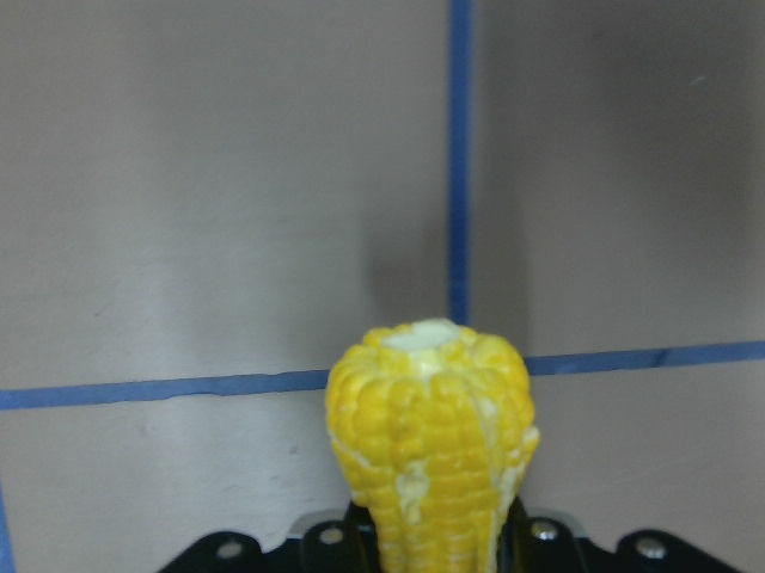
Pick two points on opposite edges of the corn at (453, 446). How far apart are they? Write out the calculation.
Actual span ≈ 4.3 cm
Edges: (341, 465), (538, 433)
Span in pixels = √((538 - 341)² + (465 - 433)²) = 200 px
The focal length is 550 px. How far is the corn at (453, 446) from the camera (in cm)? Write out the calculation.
Distance = focal length · actual span / span in pixels = 550 · 4.3 / 200 = 11.8 cm
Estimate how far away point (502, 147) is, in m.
0.253
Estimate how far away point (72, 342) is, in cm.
26.3
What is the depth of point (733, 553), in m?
0.304
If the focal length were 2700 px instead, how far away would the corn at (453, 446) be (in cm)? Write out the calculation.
Distance = focal length · actual span / span in pixels = 2700 · 4.3 / 200 = 58.0 cm
